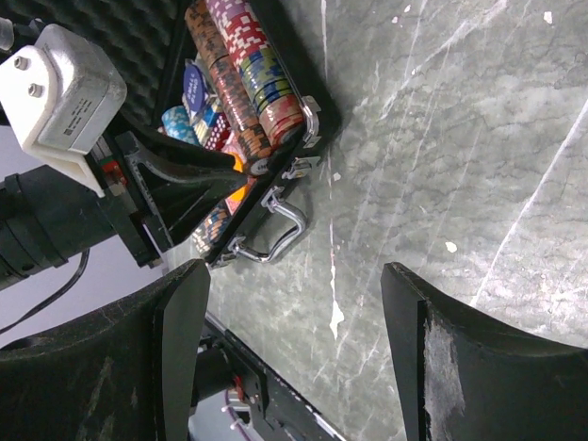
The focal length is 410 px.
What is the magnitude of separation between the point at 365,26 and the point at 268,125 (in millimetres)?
96

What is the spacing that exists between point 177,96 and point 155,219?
269 millimetres

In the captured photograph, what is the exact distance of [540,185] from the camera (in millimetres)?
198

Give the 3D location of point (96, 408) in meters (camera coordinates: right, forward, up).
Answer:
(-0.034, 0.073, -0.033)

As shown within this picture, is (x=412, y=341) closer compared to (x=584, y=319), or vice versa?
(x=412, y=341)

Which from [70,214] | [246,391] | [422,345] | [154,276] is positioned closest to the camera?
[422,345]

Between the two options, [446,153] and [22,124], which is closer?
[22,124]

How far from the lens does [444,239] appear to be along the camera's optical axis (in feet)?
0.83

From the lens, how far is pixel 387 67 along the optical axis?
0.859 ft

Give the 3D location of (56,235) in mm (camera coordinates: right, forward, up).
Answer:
(-135, 237, -8)

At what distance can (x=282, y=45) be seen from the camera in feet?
0.99

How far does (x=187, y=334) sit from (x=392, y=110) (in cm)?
20.3

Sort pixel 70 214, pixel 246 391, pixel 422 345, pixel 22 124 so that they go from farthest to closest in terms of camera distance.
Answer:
pixel 246 391 → pixel 70 214 → pixel 22 124 → pixel 422 345

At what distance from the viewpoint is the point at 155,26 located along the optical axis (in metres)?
0.43

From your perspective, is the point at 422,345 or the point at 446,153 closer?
the point at 422,345

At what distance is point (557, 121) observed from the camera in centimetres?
18.5

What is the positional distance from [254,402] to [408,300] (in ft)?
1.61

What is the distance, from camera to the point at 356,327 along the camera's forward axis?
1.133 ft

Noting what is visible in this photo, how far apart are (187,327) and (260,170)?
232mm

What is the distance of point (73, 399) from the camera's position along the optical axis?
6.6 cm

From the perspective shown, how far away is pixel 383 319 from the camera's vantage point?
31.5cm

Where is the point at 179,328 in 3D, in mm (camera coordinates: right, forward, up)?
(-32, 116, -30)

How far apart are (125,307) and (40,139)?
0.12 metres
